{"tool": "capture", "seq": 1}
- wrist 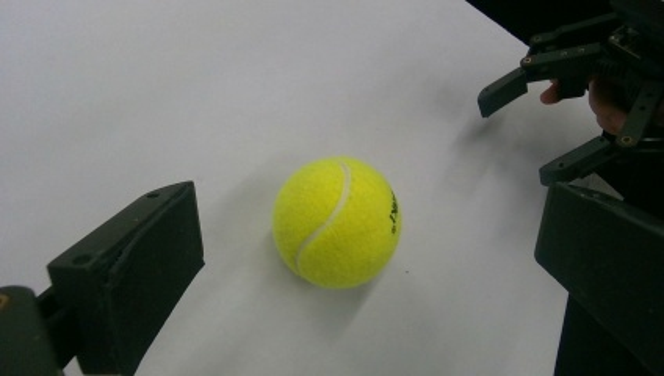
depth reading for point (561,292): 9.8 in.
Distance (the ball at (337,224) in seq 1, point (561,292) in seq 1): 8.1 in.
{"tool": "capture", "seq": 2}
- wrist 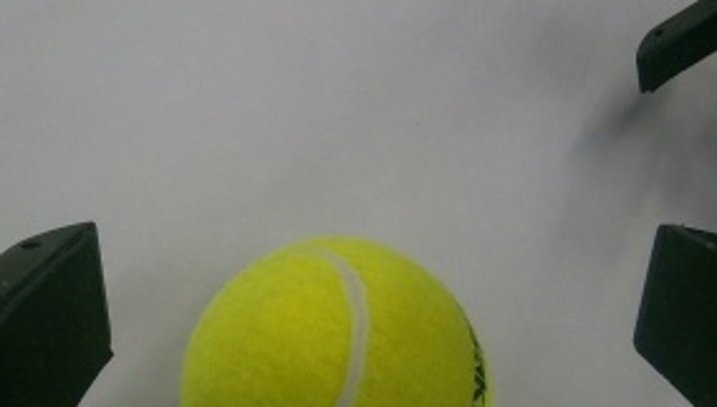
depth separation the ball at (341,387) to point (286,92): 4.0 in.
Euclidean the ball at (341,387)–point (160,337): 2.9 in.
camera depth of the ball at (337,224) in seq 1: 5.8 in.
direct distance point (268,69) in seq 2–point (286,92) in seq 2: 0.4 in.
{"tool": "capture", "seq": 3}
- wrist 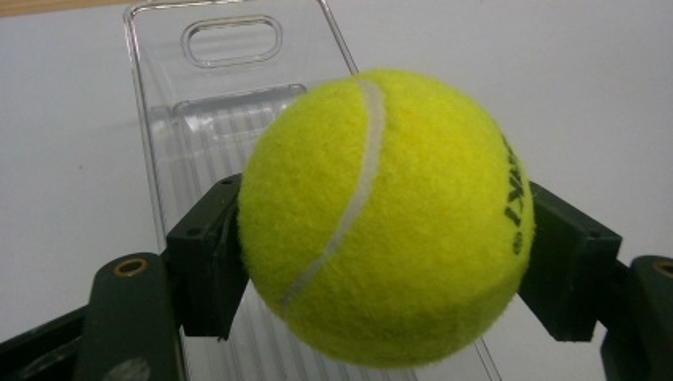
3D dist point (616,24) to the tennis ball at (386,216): 17.3 in.
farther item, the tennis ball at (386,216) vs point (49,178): Point (49,178).
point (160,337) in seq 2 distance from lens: 5.6 in.
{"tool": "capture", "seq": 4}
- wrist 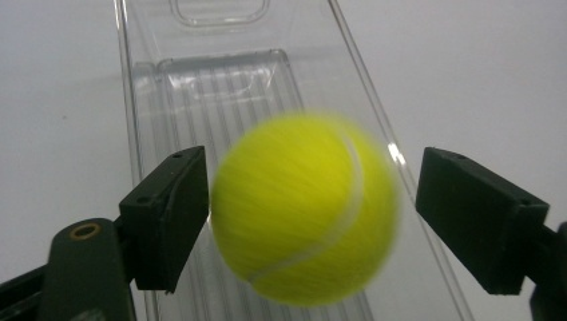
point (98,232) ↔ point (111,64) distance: 7.0 in.
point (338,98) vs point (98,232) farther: Point (338,98).
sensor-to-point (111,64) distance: 7.9 in.
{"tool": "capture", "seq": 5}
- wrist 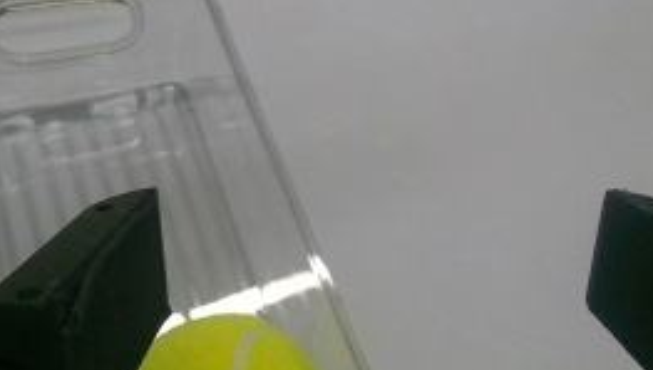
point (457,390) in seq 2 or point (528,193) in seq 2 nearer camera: Point (457,390) in seq 2.
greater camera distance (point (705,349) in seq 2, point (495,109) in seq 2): Point (495,109) in seq 2.
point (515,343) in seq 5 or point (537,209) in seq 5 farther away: Point (537,209) in seq 5.
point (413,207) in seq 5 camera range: 10.5 in.
